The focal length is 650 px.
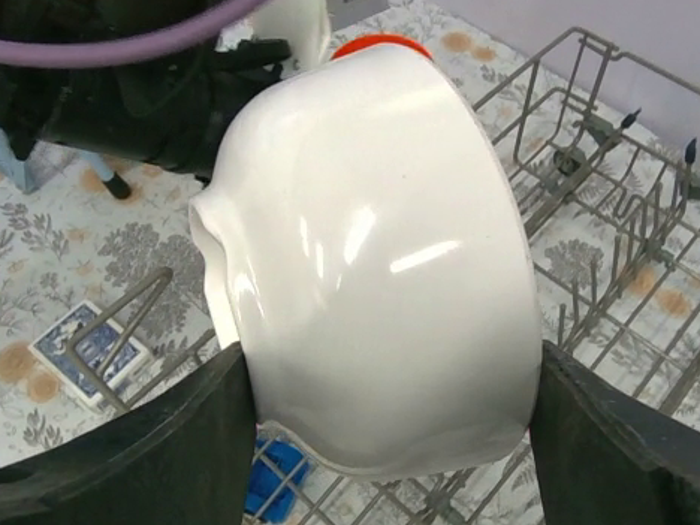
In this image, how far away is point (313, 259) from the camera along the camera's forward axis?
0.12 m

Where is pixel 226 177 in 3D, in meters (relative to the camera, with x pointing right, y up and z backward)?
(-0.026, 0.018, -0.139)

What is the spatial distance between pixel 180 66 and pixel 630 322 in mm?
462

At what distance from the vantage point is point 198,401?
10.6cm

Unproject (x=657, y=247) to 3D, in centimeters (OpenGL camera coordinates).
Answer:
(29.9, 1.5, -60.9)

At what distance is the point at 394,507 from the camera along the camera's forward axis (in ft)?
1.64

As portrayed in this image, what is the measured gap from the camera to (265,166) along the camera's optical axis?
0.13 meters

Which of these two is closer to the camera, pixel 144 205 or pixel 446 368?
pixel 446 368

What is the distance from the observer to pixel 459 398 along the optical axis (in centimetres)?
12.4

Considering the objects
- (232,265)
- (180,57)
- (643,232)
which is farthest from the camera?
(643,232)

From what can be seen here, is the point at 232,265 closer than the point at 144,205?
Yes

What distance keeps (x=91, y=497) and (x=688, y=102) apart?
720 millimetres

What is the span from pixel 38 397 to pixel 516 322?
0.55m

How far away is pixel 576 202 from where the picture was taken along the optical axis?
0.65 metres

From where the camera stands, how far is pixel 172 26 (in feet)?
0.82

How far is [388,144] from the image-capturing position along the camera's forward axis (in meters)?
0.12

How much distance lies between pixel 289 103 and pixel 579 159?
0.57m

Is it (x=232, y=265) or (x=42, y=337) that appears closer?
(x=232, y=265)

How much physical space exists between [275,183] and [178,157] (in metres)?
0.20

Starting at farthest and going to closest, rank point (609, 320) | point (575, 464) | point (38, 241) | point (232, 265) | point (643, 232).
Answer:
1. point (38, 241)
2. point (643, 232)
3. point (609, 320)
4. point (232, 265)
5. point (575, 464)

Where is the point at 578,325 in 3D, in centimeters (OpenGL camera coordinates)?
(20.7, -5.7, -57.1)

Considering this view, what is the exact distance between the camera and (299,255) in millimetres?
124
